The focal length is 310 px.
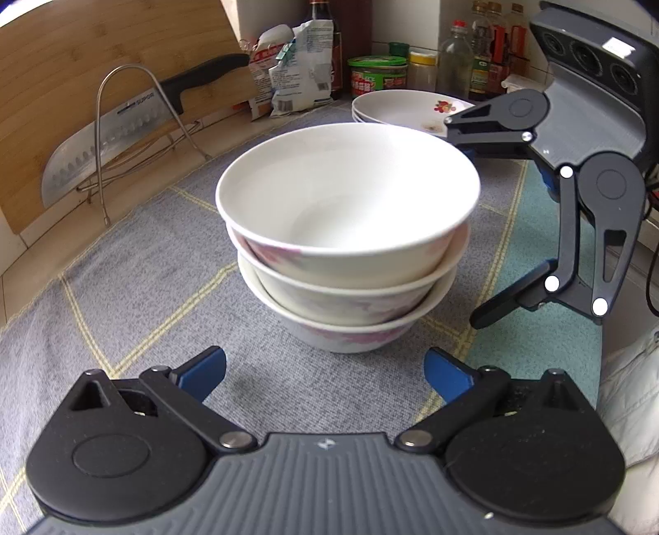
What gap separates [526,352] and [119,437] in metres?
0.20

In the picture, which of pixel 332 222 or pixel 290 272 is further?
pixel 332 222

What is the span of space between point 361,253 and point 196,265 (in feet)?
0.54

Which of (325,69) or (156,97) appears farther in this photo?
(325,69)

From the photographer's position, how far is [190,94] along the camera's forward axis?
11.32 inches

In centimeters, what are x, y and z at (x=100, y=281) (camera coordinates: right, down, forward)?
(-18.7, 0.5, 20.4)

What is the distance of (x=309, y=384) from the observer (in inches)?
6.02

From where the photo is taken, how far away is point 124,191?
300 mm

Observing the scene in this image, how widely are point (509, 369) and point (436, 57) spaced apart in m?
0.53

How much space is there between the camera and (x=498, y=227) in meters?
0.23

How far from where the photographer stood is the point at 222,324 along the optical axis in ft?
0.58

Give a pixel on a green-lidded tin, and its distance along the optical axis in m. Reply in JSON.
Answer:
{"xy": [377, 76], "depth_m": 0.417}

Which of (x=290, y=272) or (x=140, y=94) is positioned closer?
(x=290, y=272)

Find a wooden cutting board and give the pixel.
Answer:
(82, 62)

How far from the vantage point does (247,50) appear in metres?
0.37

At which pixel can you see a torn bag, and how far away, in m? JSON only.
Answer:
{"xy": [288, 70], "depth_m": 0.385}

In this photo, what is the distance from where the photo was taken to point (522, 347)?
161mm

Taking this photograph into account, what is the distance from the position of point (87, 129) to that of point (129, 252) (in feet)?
0.47

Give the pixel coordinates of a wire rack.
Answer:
[99,152]

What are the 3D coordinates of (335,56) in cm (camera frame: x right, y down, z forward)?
(1.4, -36.5, 41.8)

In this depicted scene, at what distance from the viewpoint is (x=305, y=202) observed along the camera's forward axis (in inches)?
6.53

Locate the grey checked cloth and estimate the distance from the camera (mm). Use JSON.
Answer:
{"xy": [144, 296], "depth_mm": 192}
